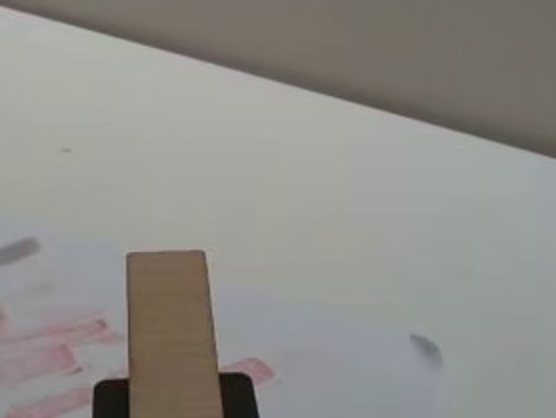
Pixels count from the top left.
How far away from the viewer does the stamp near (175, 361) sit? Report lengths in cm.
16.2 centimetres.
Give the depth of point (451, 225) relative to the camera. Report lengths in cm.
About 36.8 centimetres.
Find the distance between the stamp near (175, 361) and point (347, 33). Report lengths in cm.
Estimated: 29.4 centimetres.
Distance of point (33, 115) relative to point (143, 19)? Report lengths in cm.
I'd say 10.2 centimetres.
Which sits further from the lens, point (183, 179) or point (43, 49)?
Point (43, 49) is further away.
